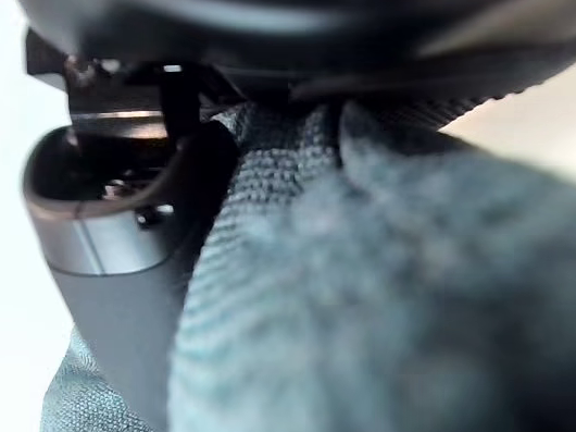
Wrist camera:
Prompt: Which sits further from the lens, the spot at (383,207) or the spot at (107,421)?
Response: The spot at (107,421).

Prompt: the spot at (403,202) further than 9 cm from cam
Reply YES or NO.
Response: NO.

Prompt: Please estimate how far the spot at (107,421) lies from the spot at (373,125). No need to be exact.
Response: 11 cm.

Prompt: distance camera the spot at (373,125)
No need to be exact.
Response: 6 cm.

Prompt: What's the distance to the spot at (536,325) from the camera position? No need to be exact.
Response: 4 cm.

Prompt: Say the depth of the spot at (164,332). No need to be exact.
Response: 7 cm.

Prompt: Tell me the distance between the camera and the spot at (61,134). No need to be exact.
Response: 7 cm.

